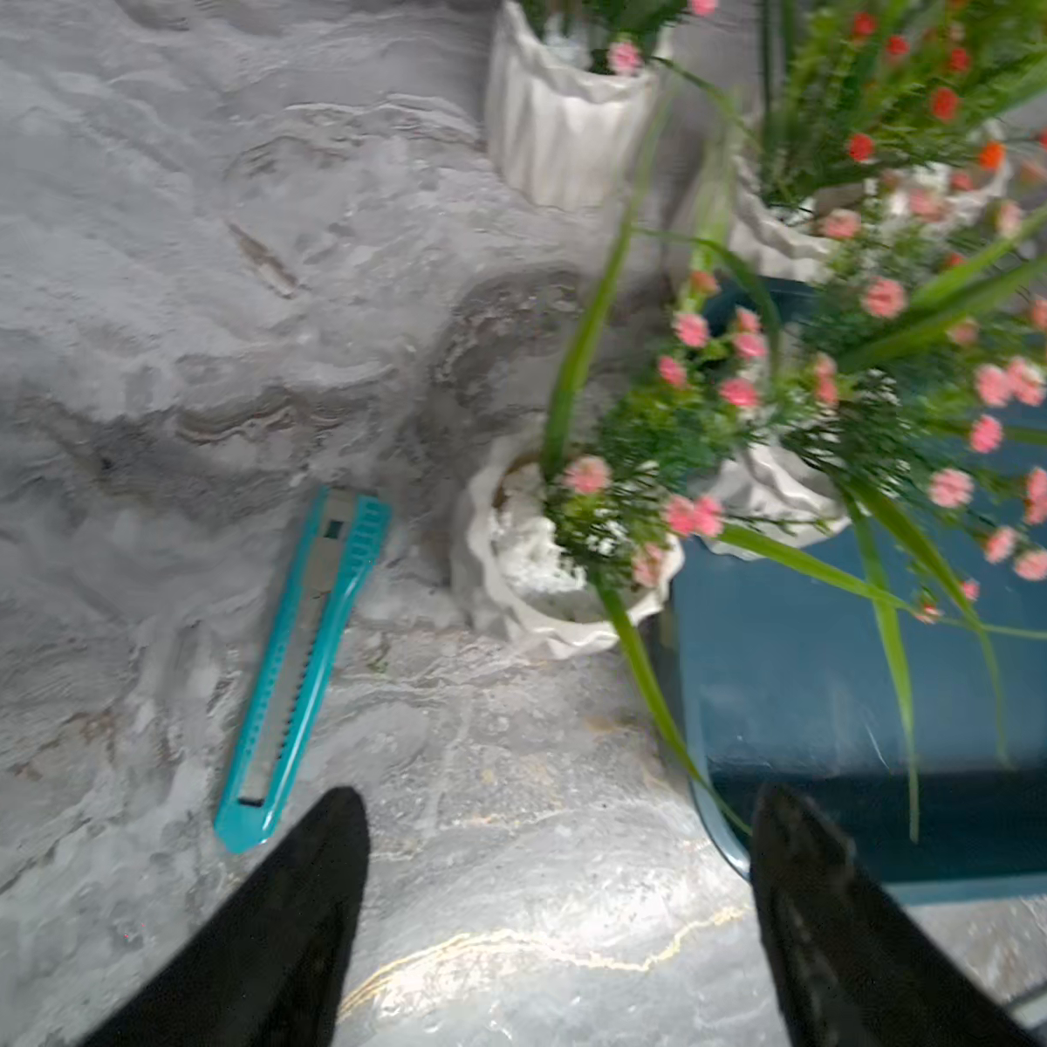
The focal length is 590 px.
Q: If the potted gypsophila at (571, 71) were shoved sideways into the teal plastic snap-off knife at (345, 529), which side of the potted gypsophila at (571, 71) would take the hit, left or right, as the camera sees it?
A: Left.
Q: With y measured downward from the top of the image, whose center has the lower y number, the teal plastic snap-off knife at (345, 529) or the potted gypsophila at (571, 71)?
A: The potted gypsophila.
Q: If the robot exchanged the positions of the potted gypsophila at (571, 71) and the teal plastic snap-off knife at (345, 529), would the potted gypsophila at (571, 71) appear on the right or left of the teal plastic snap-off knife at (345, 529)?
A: Left.
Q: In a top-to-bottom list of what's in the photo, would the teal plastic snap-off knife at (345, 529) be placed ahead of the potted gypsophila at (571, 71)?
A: No.
